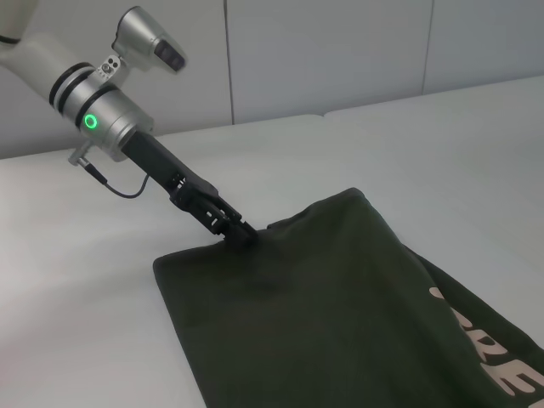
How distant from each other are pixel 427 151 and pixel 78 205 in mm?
500

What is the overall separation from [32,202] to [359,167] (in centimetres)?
44.2

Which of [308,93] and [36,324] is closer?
[36,324]

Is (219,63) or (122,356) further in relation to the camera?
(219,63)

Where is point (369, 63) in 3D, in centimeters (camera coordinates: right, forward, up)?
(16.9, 95.0, 26.1)

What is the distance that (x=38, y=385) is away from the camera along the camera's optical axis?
16.01 inches

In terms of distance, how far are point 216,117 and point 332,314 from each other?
0.531 m

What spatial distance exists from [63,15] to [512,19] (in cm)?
81.1

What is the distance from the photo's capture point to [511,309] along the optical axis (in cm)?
46.6

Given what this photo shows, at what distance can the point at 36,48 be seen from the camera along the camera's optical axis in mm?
465

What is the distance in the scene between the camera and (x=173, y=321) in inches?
18.23

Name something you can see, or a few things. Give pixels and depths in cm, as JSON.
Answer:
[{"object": "green light", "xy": [89, 121], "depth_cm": 48.1}]

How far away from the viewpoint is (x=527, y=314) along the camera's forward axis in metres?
0.461

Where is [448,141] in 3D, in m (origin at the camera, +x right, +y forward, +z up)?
(0.267, 0.809, 0.100)

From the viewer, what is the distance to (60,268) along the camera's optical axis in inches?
21.33

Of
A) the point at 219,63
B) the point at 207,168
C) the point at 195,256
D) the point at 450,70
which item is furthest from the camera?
the point at 450,70

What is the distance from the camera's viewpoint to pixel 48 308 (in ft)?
1.598

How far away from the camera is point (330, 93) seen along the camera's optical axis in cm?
95.4
